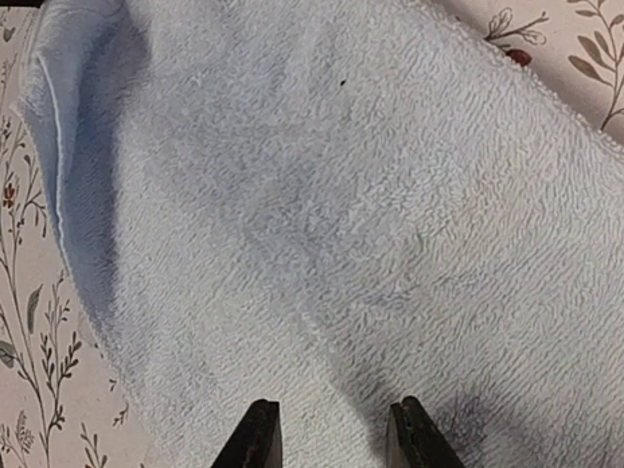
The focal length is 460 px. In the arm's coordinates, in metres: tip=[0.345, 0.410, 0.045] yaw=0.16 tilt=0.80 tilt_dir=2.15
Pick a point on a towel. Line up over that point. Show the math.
Towel: at (323, 209)
Spot straight below the gripper: (363, 400)
Error right in the image: about -0.010 m
Error up in the image: about 0.052 m
Image right, in the arm's axes = (cos(yaw), sin(yaw)) = (cos(0.16), sin(0.16)) = (0.987, 0.159)
Image up, in the arm's axes = (-sin(yaw), cos(yaw)) = (-0.159, 0.987)
Move = error right * image right + error up * image up = -0.010 * (0.987, 0.159) + 0.052 * (-0.159, 0.987) = (-0.018, 0.050) m
Goal = tip + move = (0.345, 0.410) + (-0.018, 0.050) = (0.327, 0.460) m
Distance to move = sqrt((-0.018)^2 + 0.050^2) = 0.053 m
Lined up before the move (within 0.02 m)? 0.053 >= 0.02, so no
